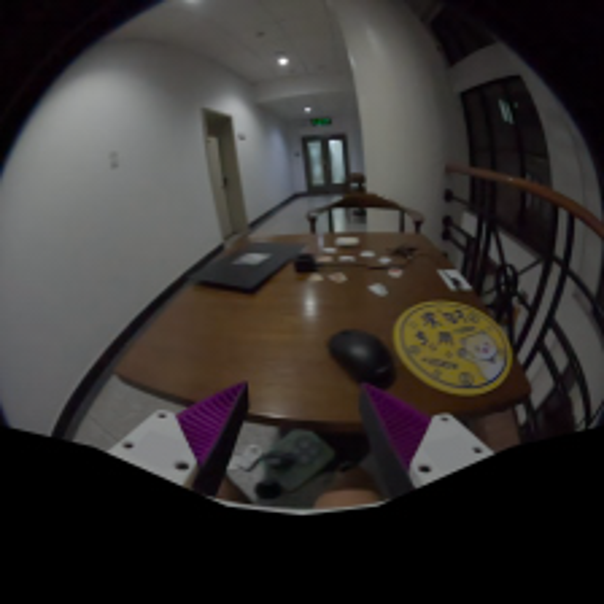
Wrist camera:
Given 0.8 metres, is the point at 157,257 nearer the camera than that? (Y/N)
Answer:
N
What's the depth of the point at 459,392 in this frame, in m?
Answer:
Maybe 0.23 metres.
In this image, which is closer: the point at 246,106 or the point at 424,195?
Answer:
the point at 424,195
Now determine: the point at 462,289 or the point at 430,125, which is farther from the camera?
Answer:
That's the point at 430,125.
What is the distance between the camera and the point at 230,125, in m?
Answer:
Close to 2.76 metres.
